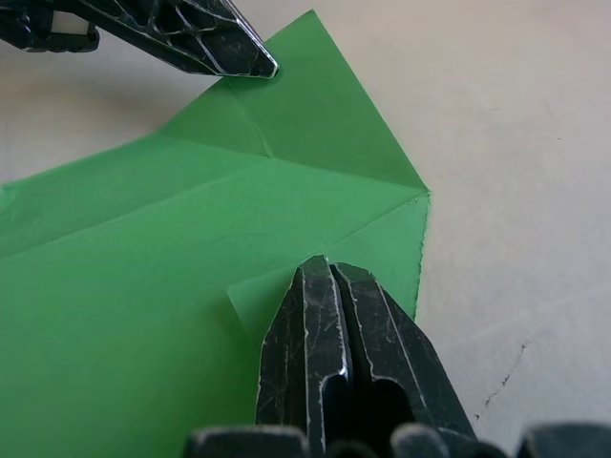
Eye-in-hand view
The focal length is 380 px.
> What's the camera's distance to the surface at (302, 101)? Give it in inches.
5.6 inches
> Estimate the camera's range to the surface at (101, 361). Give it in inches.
3.8 inches
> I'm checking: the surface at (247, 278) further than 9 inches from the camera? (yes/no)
no
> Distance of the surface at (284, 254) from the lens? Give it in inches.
4.4 inches
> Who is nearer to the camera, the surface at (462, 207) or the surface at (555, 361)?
the surface at (555, 361)
